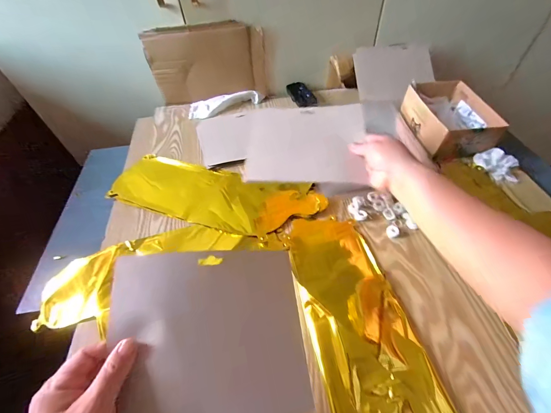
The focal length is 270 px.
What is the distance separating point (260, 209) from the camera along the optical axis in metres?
0.489

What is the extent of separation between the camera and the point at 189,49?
2.081 feet

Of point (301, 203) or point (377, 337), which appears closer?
point (377, 337)

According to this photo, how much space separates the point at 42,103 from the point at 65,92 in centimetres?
7.2

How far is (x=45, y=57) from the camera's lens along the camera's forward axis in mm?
734

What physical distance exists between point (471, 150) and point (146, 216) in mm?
653

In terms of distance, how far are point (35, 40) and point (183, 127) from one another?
0.459 m

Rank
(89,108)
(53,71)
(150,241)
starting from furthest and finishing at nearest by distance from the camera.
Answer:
1. (89,108)
2. (53,71)
3. (150,241)

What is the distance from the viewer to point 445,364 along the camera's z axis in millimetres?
331

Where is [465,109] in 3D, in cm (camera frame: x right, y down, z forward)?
(43.1, -22.1, 60.7)

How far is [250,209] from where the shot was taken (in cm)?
49.1

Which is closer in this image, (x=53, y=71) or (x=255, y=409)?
(x=255, y=409)

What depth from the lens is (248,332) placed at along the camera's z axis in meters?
0.370

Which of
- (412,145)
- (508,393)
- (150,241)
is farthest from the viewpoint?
(412,145)

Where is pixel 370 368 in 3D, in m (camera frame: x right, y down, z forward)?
(0.115, 0.195, 0.322)

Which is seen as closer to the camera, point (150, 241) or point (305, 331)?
point (305, 331)

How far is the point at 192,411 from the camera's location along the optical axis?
28.9 centimetres

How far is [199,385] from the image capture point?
0.304 metres

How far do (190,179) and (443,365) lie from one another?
0.508 m

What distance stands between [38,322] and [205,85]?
0.608 meters

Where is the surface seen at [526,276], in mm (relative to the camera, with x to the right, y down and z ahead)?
(238, 67, 254)

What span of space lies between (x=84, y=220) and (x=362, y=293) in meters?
0.612

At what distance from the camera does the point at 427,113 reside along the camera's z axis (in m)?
0.550
